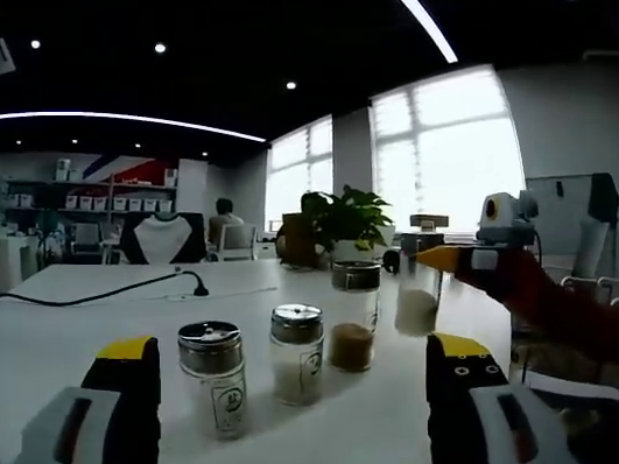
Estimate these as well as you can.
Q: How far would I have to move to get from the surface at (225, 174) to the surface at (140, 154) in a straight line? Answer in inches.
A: 80.0 in.
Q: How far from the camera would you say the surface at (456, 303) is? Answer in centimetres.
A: 47.3 cm.
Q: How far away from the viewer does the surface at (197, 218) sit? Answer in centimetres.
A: 116.2 cm.
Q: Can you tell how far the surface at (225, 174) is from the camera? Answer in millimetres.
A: 5278 mm.
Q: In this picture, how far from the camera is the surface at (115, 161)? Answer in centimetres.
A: 370.2 cm.
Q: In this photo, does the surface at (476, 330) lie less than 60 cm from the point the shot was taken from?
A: Yes.
